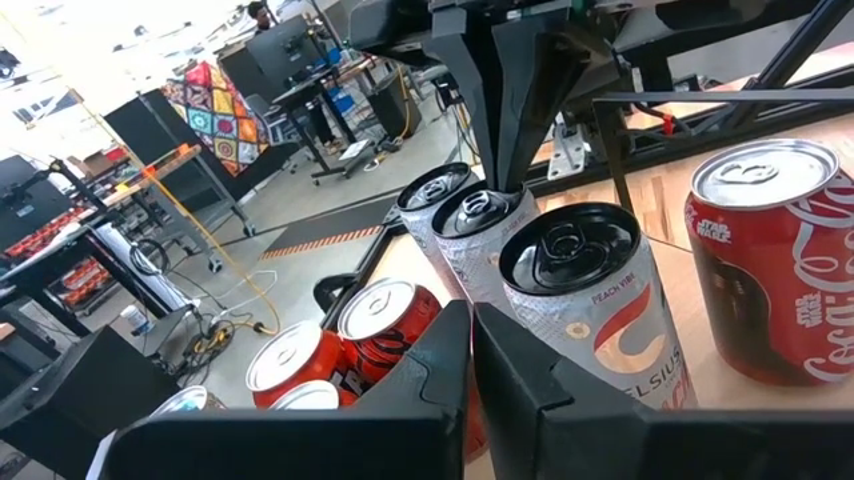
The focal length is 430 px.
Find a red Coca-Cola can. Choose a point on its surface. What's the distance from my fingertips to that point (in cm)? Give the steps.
Where the fingertips would meet: pixel (470, 319), depth ≈ 11.0 cm
Red Coca-Cola can: pixel (773, 267), depth ≈ 18.8 cm
Forward = object depth - fingertip depth = 18.8 - 11.0 = 7.8 cm
Right of the fingertips ≈ 14.1 cm
Down from the fingertips ≈ -0.9 cm
Straight-line distance = √(forward² + right² + down²) = √(7.8² + 14.1² + (-0.9)²) = 16.1 cm
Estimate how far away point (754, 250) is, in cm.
18.8
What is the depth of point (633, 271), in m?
0.15
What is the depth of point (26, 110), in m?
3.90
